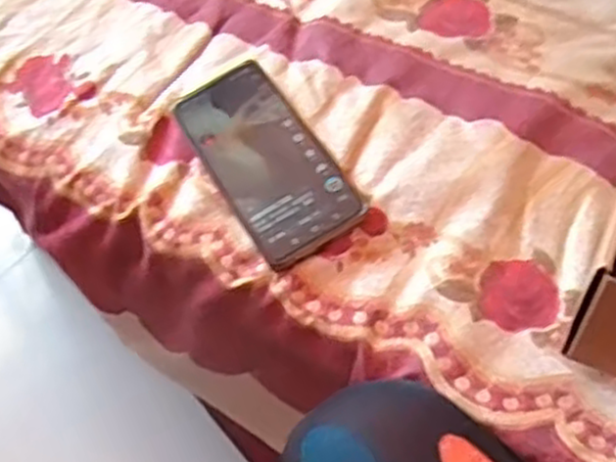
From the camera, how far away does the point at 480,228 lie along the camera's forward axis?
19.33 inches

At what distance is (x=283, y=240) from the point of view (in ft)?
1.631

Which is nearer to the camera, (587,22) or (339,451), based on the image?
(339,451)

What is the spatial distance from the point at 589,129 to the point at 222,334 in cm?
29.6

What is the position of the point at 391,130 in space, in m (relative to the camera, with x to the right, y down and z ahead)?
(0.059, -0.071, 0.539)

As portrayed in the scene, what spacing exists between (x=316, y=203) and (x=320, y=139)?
0.207 feet

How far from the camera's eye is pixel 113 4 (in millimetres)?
671

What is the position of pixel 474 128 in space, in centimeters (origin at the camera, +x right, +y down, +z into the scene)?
(11.7, -7.2, 53.8)

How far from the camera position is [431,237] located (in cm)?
49.6

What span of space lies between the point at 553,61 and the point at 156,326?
1.209ft

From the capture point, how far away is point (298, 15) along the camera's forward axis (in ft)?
2.124

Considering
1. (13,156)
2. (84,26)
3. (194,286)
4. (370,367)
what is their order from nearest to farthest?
(370,367) → (194,286) → (13,156) → (84,26)

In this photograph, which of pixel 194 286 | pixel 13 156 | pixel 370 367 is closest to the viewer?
pixel 370 367

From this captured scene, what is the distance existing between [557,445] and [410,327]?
0.105m

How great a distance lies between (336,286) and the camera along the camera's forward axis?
0.489 meters

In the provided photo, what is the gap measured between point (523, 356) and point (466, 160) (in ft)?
0.466

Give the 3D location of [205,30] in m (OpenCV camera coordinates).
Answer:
(-0.086, -0.168, 0.634)

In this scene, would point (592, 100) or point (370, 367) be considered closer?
point (370, 367)

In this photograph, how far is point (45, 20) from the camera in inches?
26.03

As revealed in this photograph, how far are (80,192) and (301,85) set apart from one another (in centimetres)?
18.4

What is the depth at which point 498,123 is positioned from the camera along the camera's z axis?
21.06 inches

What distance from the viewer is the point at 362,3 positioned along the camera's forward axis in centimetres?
63.2

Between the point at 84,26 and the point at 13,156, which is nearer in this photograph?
the point at 13,156
